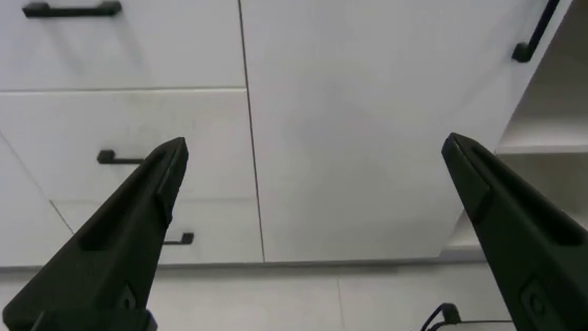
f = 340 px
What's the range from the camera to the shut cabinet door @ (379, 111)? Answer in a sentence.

The distance between the lens and the shut cabinet door @ (379, 111) is 50.5 centimeters.

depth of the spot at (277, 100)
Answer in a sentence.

The spot at (277, 100) sits 48.3 centimeters from the camera.

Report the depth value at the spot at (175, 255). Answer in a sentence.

From the lens, the spot at (175, 255) is about 70.9 centimeters away.

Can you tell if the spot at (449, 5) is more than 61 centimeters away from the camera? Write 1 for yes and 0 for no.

0

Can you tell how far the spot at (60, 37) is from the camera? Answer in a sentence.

The spot at (60, 37) appears at a camera distance of 41.9 centimeters.

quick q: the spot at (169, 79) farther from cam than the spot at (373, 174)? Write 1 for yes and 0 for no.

0

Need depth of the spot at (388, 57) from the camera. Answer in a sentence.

The spot at (388, 57) appears at a camera distance of 45.0 centimeters.

